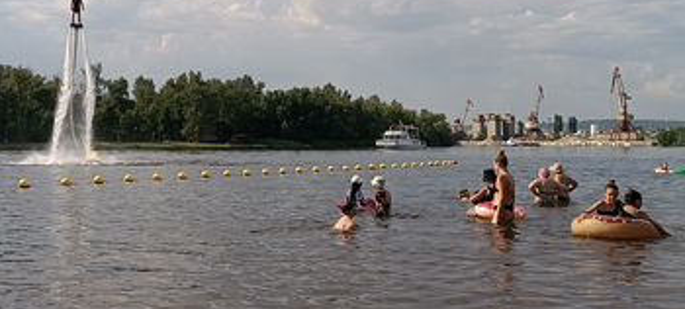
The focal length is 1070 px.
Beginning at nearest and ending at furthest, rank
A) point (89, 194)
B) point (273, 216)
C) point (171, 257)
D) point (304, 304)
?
1. point (304, 304)
2. point (171, 257)
3. point (273, 216)
4. point (89, 194)

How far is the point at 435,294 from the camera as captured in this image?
20.5 m

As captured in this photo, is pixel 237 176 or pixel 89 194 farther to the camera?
pixel 237 176

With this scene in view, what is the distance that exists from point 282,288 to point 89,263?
6066mm

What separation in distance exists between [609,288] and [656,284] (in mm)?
1319

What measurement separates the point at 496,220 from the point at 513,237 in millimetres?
2987

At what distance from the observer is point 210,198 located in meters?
50.8

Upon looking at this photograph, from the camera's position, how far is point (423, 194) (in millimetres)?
56143

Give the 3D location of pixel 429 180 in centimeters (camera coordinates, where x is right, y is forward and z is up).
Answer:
(580, 7388, -177)

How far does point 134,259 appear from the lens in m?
25.6

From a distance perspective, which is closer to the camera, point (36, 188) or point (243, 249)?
point (243, 249)

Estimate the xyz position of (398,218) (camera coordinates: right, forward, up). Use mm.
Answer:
(1963, 39261, -2281)

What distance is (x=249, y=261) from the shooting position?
25.5m

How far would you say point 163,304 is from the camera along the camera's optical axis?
18.8 metres

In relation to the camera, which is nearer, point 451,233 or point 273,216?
point 451,233

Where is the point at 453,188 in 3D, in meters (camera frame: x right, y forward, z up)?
(6.30, 63.33, -1.96)

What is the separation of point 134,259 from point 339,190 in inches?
1368

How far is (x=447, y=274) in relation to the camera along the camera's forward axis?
2337 cm

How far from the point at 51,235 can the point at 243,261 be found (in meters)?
8.67

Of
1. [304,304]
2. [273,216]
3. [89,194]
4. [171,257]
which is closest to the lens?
[304,304]

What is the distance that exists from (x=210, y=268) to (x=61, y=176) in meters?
46.9

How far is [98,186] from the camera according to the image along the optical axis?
193 feet

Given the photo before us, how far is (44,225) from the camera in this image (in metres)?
34.7
